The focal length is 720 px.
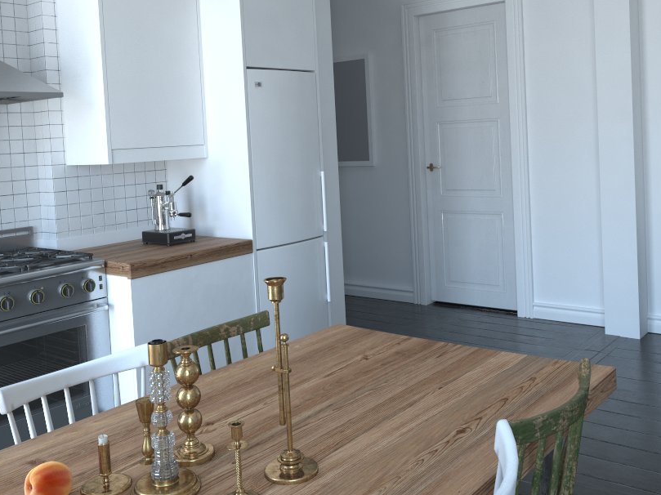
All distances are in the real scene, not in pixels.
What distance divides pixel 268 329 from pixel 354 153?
2541mm

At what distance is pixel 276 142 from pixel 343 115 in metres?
2.32

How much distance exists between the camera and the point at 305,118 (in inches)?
164

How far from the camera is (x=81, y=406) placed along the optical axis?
134 inches

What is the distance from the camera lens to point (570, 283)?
17.0 feet

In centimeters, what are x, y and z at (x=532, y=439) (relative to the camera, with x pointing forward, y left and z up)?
(151, -41, -39)

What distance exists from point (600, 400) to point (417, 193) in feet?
13.0

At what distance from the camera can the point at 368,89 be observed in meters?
5.98

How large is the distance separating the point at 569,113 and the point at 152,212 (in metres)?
2.94

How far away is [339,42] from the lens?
614cm

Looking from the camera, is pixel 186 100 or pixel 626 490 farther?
pixel 186 100

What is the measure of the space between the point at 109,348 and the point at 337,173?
5.87 ft

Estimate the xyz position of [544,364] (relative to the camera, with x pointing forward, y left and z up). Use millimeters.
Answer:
(2147, -627, -340)

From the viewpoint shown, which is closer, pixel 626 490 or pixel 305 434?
pixel 305 434

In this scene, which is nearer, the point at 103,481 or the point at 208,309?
the point at 103,481

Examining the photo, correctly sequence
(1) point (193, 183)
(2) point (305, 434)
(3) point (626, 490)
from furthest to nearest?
(1) point (193, 183)
(3) point (626, 490)
(2) point (305, 434)

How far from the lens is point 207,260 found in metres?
3.68

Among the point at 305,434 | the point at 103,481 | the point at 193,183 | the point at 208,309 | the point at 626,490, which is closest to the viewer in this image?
the point at 103,481

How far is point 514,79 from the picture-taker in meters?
5.15

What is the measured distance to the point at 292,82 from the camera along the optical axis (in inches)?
159

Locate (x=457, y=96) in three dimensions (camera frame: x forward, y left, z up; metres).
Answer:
(5.56, -1.00, 1.18)

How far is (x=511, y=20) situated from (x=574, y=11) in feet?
1.50

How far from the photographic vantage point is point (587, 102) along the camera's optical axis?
16.0 ft
